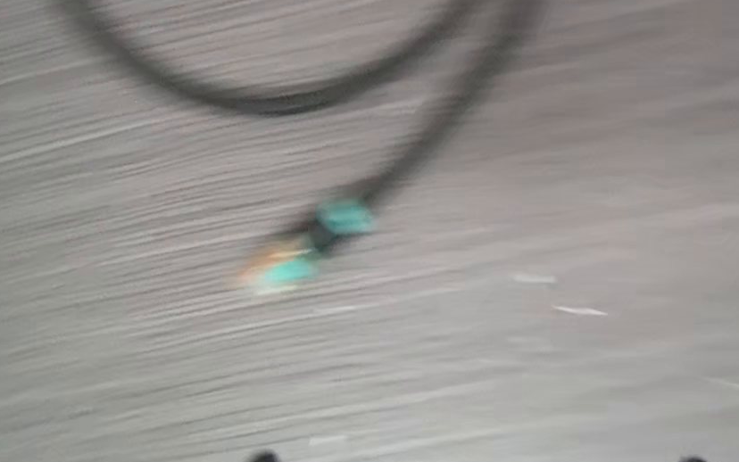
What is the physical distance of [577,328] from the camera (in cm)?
19.3

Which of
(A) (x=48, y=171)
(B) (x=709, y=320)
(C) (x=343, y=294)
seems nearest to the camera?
(B) (x=709, y=320)

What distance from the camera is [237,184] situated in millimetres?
228

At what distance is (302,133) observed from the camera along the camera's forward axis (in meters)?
0.219

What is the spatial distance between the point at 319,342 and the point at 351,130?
7.0 centimetres

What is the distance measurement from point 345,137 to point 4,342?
0.147 m

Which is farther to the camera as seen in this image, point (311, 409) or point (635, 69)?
point (311, 409)

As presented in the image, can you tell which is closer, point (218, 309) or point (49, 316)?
point (218, 309)

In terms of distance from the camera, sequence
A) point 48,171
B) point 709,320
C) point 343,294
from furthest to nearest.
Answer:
point 48,171, point 343,294, point 709,320

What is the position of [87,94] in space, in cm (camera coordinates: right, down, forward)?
(-10.2, -5.0, 24.5)

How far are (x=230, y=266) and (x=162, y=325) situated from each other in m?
0.032

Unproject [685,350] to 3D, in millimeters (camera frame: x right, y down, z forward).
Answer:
(102, 37, 183)

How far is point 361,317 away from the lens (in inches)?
8.51

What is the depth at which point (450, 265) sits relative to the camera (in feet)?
0.674

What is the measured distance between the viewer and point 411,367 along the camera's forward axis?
0.212 m

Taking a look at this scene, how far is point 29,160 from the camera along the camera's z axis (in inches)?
9.98

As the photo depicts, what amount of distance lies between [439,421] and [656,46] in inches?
5.43

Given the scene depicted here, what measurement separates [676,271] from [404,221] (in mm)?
92

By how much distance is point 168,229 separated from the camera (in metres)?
0.237

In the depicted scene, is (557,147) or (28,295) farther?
(28,295)

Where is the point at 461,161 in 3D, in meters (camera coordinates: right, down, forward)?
(0.032, -0.022, 0.202)

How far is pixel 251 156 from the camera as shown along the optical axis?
226 mm

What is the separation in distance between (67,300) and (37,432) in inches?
1.80
